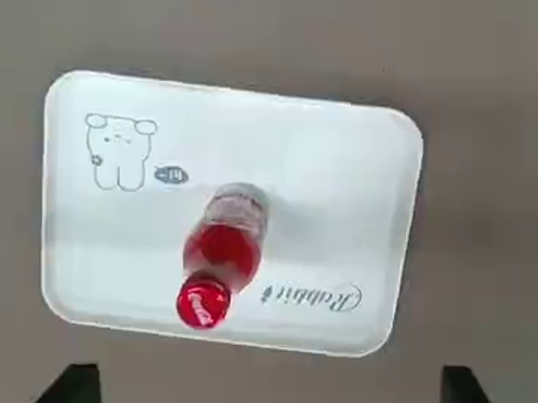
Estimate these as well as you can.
| forward gap from the jaw tips along the gripper's pointing direction to the red Coca-Cola bottle | 20.4 cm |
| end effector lateral offset to the red Coca-Cola bottle | Left by 4.6 cm |
